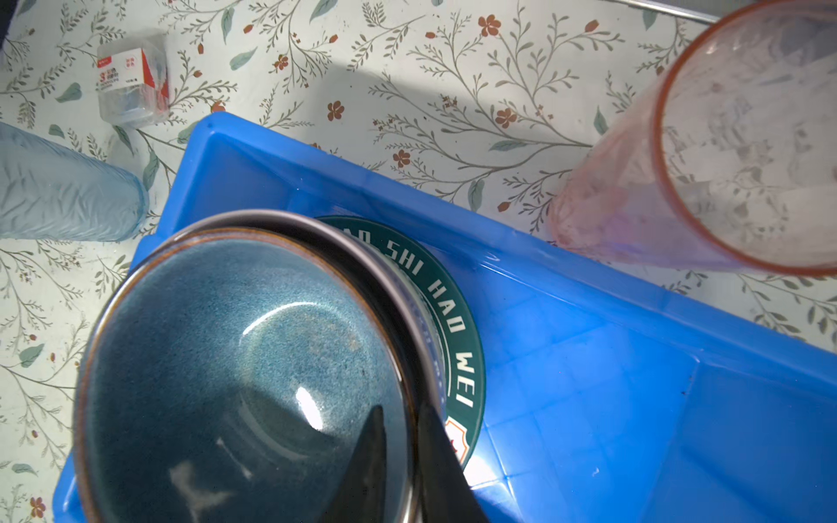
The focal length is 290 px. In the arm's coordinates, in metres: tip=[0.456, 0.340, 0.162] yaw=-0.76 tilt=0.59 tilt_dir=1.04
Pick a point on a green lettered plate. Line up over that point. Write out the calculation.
Green lettered plate: at (452, 325)
Where the gripper would land: (399, 422)
Gap right in the image ≈ 0.020 m
Gap up in the image ≈ 0.017 m
Image right, in the arm's axes = (cos(yaw), sin(yaw)) = (cos(-0.76), sin(-0.76)) = (0.725, -0.689)
Image up, in the arm's axes = (-sin(yaw), cos(yaw)) = (0.689, 0.725)
Move = gap right × image right + gap up × image up = 0.020 × (0.725, -0.689) + 0.017 × (0.689, 0.725) = (0.026, -0.001) m
New position = tip + move = (0.456, 0.340) + (0.026, -0.001) = (0.482, 0.339) m
Length of the move = √(0.026² + (-0.001)²) = 0.026 m
Lined up before the move (within 0.02 m)? 0.026 ≥ 0.02, so no
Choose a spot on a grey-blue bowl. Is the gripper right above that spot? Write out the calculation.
Grey-blue bowl: at (236, 353)
Where the gripper would land: (399, 422)
Gap right in the image ≈ -0.096 m
Gap up in the image ≈ 0.008 m
Image right, in the arm's axes = (cos(yaw), sin(yaw)) = (cos(-0.76), sin(-0.76)) = (0.725, -0.689)
Image up, in the arm's axes = (-sin(yaw), cos(yaw)) = (0.689, 0.725)
Move = gap right × image right + gap up × image up = -0.096 × (0.725, -0.689) + 0.008 × (0.689, 0.725) = (-0.064, 0.072) m
New position = tip + move = (0.456, 0.340) + (-0.064, 0.072) = (0.392, 0.412) m
Length of the move = √((-0.064)² + 0.072²) = 0.096 m
Lined up (within 0.02 m)? 0.096 ≥ 0.02, so no
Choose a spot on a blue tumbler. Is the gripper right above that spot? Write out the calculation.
Blue tumbler: at (68, 189)
Where the gripper would land: (399, 422)
Gap right in the image ≈ -0.265 m
Gap up in the image ≈ 0.111 m
Image right, in the arm's axes = (cos(yaw), sin(yaw)) = (cos(-0.76), sin(-0.76)) = (0.725, -0.689)
Image up, in the arm's axes = (-sin(yaw), cos(yaw)) = (0.689, 0.725)
Move = gap right × image right + gap up × image up = -0.265 × (0.725, -0.689) + 0.111 × (0.689, 0.725) = (-0.116, 0.263) m
New position = tip + move = (0.456, 0.340) + (-0.116, 0.263) = (0.340, 0.603) m
Length of the move = √((-0.116)² + 0.263²) = 0.287 m
Lined up (within 0.02 m)? 0.287 ≥ 0.02, so no
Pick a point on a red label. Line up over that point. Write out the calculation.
Red label: at (131, 77)
Where the gripper would land: (399, 422)
Gap right in the image ≈ -0.261 m
Gap up in the image ≈ 0.218 m
Image right, in the arm's axes = (cos(yaw), sin(yaw)) = (cos(-0.76), sin(-0.76)) = (0.725, -0.689)
Image up, in the arm's axes = (-sin(yaw), cos(yaw)) = (0.689, 0.725)
Move = gap right × image right + gap up × image up = -0.261 × (0.725, -0.689) + 0.218 × (0.689, 0.725) = (-0.039, 0.338) m
New position = tip + move = (0.456, 0.340) + (-0.039, 0.338) = (0.417, 0.678) m
Length of the move = √((-0.039)² + 0.338²) = 0.340 m
Lined up before the move (within 0.02 m)? 0.340 ≥ 0.02, so no
